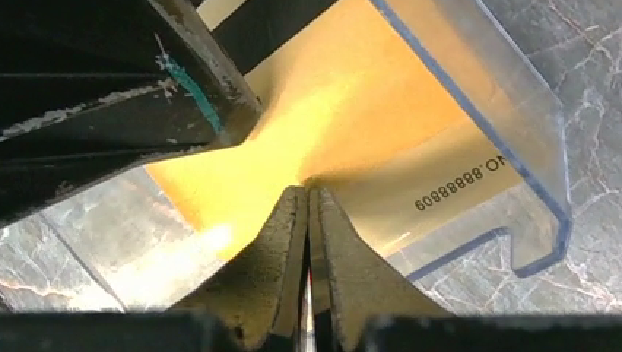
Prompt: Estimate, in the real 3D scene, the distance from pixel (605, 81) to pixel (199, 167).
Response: 4.0 inches

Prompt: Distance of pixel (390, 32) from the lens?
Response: 5.2 inches

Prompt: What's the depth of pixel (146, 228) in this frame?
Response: 8.6 inches

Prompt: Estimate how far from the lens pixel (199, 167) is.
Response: 6.3 inches

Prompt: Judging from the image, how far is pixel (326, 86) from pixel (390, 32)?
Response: 0.8 inches

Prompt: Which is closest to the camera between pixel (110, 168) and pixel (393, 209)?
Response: pixel (110, 168)

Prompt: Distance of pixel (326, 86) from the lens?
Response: 5.5 inches

